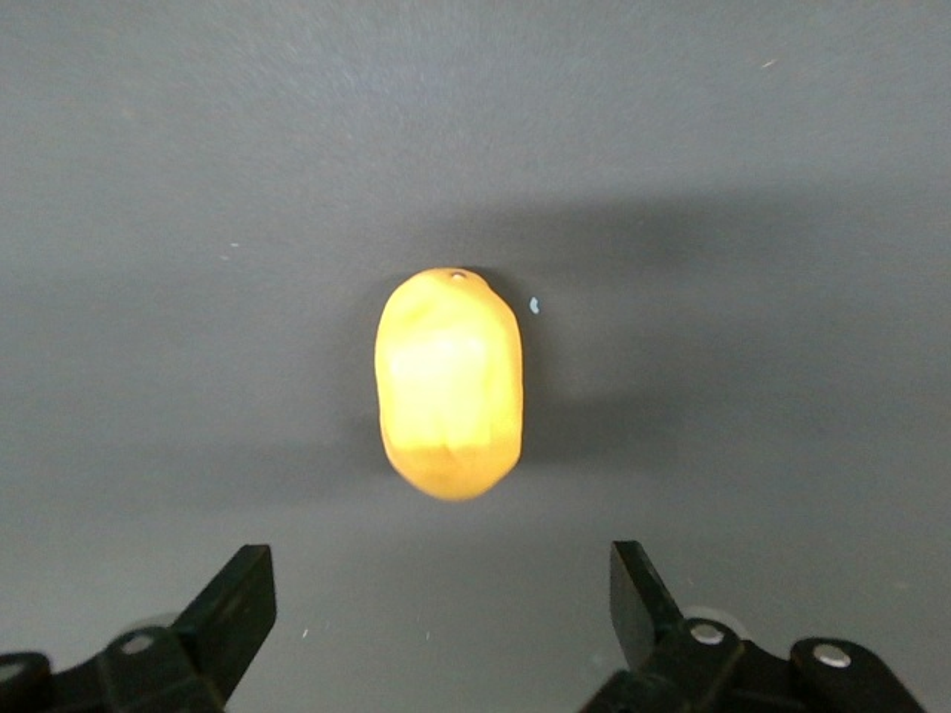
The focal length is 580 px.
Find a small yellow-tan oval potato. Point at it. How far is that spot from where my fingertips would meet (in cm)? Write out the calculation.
Where the fingertips would meet: at (443, 580), depth ≈ 16.4 cm
Small yellow-tan oval potato: at (448, 334), depth ≈ 19.5 cm
Forward = object depth - fingertip depth = 19.5 - 16.4 = 3.1 cm
Right of the fingertips ≈ -0.1 cm
Down from the fingertips ≈ -7.2 cm
Straight-line distance = sqrt(forward^2 + right^2 + down^2) = sqrt(3.1^2 + (-0.1)^2 + (-7.2)^2) = 7.8 cm
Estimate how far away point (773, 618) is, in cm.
29.7
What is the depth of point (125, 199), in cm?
23.1
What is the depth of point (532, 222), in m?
0.229
